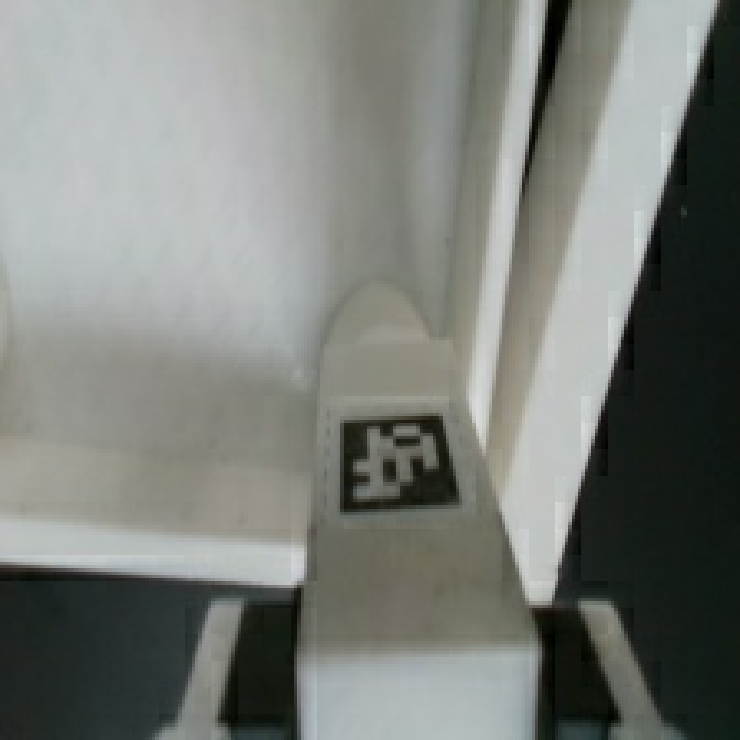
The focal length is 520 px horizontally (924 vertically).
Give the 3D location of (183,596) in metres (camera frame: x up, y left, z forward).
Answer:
(-0.040, 0.059, 0.161)

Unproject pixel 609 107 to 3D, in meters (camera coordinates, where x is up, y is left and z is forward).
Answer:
(0.034, -0.055, 0.124)

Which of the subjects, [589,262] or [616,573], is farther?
[616,573]

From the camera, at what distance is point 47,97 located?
12.7 centimetres

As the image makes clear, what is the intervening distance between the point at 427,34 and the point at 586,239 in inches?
1.96

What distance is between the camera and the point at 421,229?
0.477ft

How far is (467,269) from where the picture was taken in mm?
133

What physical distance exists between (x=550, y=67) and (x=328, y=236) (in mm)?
67

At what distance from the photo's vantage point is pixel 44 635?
0.518ft

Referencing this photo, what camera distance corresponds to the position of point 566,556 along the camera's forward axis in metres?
0.178

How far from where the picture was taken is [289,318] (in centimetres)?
14.5

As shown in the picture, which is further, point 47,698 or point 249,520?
point 47,698

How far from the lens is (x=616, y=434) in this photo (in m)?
0.171

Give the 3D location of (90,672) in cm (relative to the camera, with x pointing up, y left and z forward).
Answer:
(-5.4, 8.8, 16.2)

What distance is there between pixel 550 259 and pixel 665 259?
0.169ft

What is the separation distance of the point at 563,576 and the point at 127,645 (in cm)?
14.2

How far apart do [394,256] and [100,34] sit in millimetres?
79

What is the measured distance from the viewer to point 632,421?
0.562 ft

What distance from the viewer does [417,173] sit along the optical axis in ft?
0.467

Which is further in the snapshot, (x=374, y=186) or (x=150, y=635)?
(x=150, y=635)

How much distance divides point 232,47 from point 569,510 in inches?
4.39
